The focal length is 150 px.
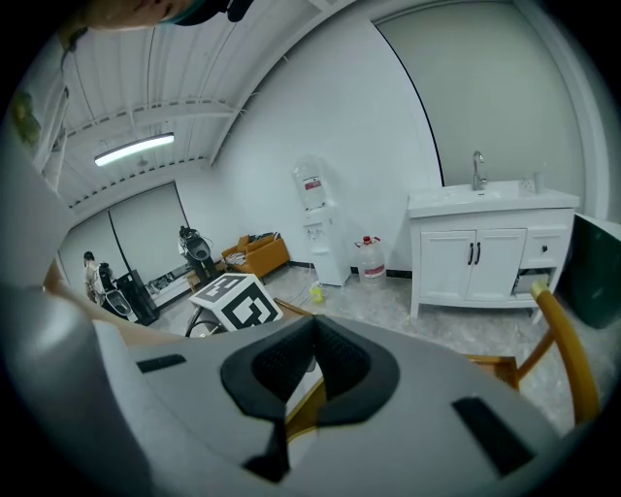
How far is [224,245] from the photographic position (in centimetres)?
326.5

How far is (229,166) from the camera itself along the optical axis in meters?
2.46

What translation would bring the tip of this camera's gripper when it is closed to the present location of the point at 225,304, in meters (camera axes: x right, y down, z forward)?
(-0.080, 0.005, 0.018)

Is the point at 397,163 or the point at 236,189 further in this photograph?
the point at 236,189

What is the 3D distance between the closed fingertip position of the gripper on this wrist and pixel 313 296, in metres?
1.35

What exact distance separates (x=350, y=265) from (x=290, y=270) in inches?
40.95

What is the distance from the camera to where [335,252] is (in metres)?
1.43

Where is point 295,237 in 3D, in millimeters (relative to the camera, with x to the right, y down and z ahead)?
(-271, -112, 2065)

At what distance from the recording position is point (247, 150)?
1.94 metres

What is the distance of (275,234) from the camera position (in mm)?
2315

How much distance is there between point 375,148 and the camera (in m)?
1.00

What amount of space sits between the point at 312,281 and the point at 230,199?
262.7 cm

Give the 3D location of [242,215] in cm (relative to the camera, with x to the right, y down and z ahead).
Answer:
(-151.5, -61.2, 284.8)

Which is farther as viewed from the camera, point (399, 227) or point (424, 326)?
point (399, 227)

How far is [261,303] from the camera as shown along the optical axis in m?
0.16

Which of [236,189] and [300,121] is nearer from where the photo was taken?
[300,121]

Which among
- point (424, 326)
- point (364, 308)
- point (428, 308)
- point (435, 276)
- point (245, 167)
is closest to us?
point (435, 276)

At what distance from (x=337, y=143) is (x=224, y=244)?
332.4cm

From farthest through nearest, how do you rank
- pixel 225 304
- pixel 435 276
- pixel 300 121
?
pixel 300 121
pixel 435 276
pixel 225 304

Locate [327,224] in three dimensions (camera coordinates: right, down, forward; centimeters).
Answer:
(12.2, -19.2, 136.0)

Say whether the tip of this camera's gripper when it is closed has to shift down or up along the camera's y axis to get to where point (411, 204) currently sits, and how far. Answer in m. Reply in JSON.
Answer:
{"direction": "up", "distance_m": 0.277}

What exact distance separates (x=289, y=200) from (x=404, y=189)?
132.1cm

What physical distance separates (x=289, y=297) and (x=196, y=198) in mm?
3181

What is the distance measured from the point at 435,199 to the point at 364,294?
98.1 centimetres

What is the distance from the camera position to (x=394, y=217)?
114.4cm

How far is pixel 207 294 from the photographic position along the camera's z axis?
13.9 centimetres

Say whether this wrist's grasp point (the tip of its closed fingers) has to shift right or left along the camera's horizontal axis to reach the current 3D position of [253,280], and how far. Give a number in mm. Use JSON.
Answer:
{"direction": "left", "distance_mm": 64}
